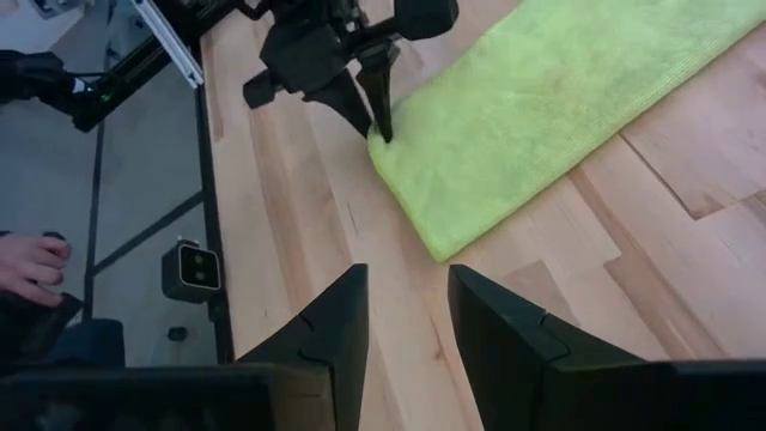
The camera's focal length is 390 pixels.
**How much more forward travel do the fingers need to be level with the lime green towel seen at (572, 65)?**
Roughly 9.0 in

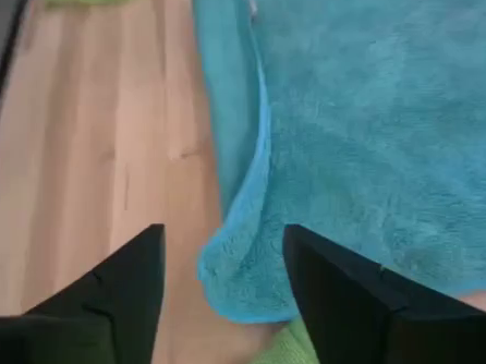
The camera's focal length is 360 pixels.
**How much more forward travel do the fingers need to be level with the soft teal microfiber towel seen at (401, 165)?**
Roughly 4.2 in

